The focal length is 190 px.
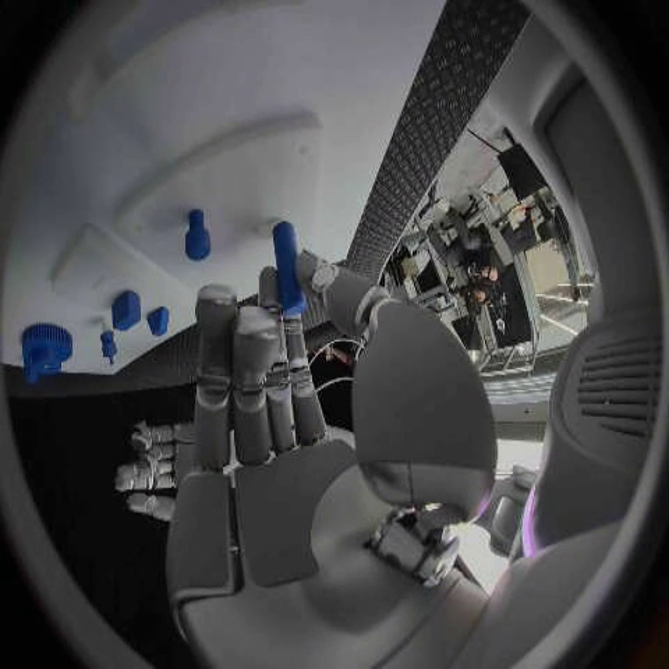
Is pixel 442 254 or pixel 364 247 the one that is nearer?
pixel 364 247

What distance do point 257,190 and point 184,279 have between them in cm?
8.8

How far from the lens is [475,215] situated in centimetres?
190.3

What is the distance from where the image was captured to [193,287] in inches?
5.38

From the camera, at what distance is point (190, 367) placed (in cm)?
36.8

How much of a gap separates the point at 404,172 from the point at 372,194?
0.107 ft

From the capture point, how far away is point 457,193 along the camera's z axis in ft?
5.45

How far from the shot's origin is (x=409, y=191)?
0.515ft

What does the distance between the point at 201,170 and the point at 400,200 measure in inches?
6.91

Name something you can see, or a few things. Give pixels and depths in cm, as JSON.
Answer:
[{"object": "smooth blue cylindrical peg", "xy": [285, 264], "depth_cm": 11.6}]

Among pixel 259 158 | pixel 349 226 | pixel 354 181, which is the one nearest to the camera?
pixel 259 158

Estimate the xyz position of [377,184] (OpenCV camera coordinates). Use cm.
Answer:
(3.9, -9.9, 13.4)

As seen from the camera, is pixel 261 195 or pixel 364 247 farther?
pixel 364 247

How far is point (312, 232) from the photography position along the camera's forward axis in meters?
0.15

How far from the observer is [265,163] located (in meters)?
0.08

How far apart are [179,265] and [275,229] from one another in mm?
74

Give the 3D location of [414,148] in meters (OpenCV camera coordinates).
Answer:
(0.064, -0.112, 0.106)

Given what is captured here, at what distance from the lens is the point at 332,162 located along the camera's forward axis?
9.6cm
